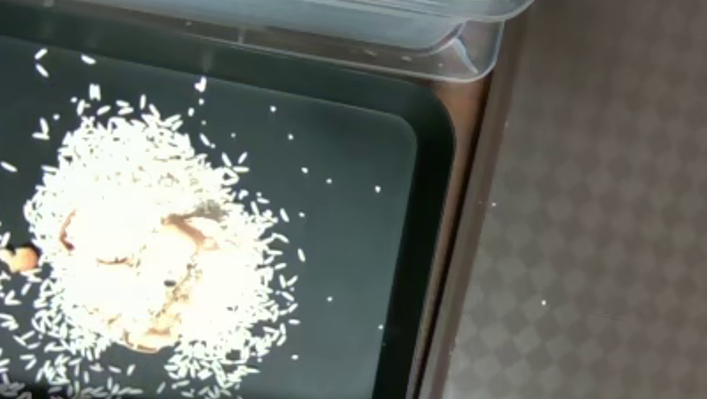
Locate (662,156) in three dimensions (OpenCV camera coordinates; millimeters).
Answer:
(160, -23, 285)

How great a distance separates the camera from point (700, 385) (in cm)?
29.1

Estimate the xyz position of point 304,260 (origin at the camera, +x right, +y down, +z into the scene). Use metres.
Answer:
(-0.023, 0.030, 0.279)

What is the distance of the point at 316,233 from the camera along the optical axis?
0.915 ft

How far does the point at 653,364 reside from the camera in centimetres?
28.9

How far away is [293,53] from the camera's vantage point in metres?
0.272

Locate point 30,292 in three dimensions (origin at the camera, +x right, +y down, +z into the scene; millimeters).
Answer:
(-148, 43, 274)

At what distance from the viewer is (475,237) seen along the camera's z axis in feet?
0.925

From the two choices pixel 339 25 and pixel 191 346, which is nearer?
pixel 339 25

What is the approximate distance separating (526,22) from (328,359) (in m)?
0.192

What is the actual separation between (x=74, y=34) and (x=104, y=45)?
0.013 m

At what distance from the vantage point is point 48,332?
275 millimetres

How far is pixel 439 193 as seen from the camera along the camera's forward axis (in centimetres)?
27.3

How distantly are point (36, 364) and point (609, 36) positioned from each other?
0.319 metres

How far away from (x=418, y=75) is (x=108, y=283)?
174 mm

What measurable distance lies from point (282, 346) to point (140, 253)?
0.260 ft

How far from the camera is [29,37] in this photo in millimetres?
269

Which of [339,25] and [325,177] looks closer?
[339,25]

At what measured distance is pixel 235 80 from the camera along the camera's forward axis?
0.899ft

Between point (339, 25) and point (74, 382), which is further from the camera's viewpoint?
point (74, 382)

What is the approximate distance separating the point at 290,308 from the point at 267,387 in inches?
1.63
